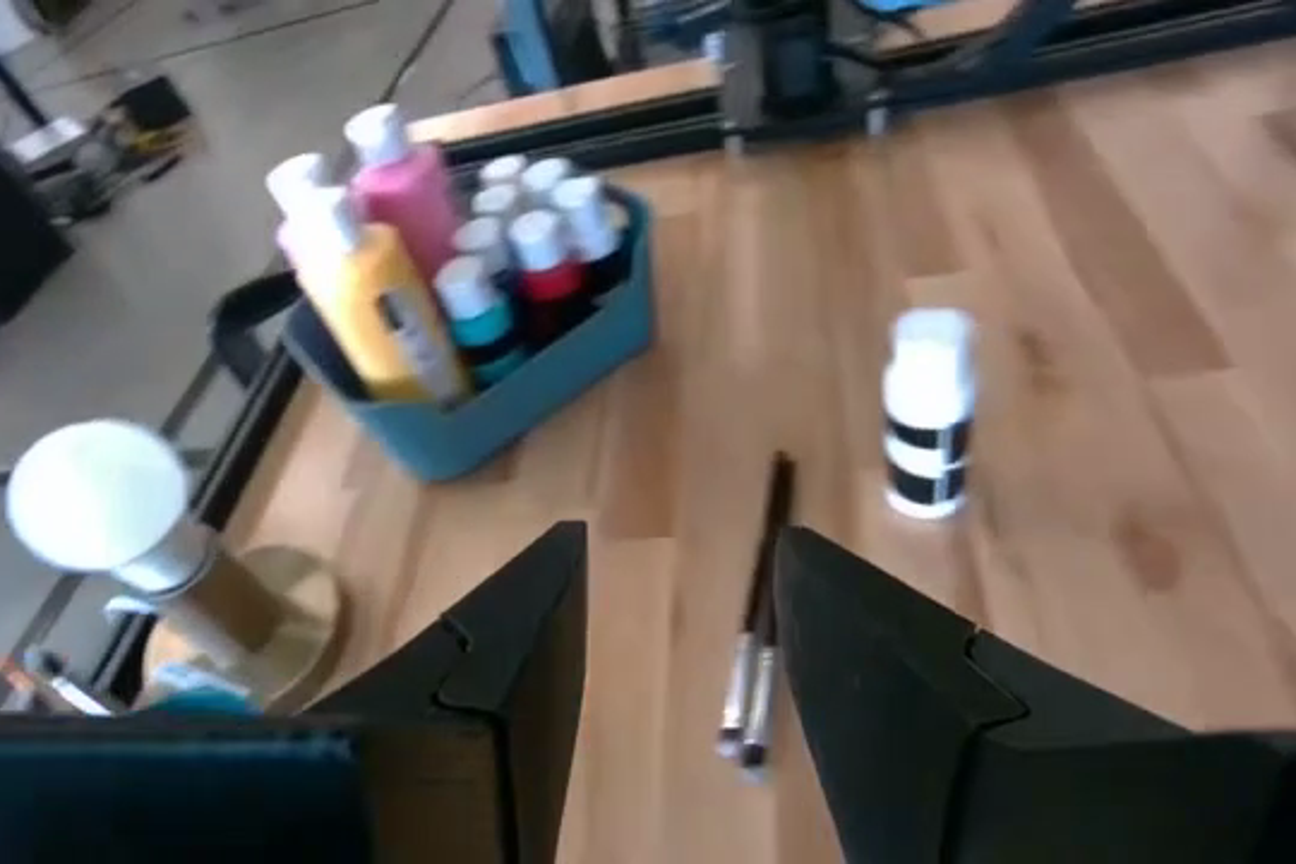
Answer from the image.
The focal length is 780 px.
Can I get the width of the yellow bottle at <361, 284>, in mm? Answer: My estimate is 52 millimeters.
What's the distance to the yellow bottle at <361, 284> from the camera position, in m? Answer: Approximately 0.357 meters.
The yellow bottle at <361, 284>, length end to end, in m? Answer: It's about 0.113 meters long.
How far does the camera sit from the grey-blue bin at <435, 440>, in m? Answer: It's roughly 0.408 meters from the lens.
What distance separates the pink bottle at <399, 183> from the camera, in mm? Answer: 400 millimeters from the camera.
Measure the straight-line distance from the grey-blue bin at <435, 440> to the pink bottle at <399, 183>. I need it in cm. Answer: It comes to 13.4 centimeters.
